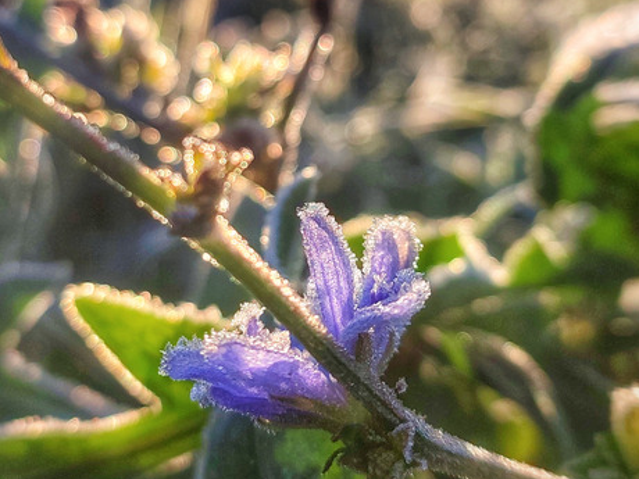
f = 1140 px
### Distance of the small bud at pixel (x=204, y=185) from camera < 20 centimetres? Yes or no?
Yes.

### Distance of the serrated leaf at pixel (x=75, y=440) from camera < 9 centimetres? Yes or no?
No.

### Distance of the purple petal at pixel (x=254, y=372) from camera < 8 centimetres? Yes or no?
No.

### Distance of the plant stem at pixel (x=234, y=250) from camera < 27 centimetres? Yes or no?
Yes.

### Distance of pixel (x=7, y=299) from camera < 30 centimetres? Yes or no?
Yes.

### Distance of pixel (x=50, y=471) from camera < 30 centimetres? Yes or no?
Yes.

